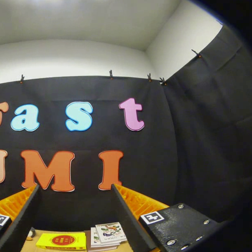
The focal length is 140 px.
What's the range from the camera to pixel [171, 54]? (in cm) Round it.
193 cm.

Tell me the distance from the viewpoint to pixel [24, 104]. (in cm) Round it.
85 cm.

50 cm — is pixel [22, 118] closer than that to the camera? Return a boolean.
False

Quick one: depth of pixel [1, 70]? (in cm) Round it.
110 cm.

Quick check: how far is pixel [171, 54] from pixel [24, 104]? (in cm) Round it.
232 cm.

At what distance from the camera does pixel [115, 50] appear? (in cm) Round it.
205 cm.

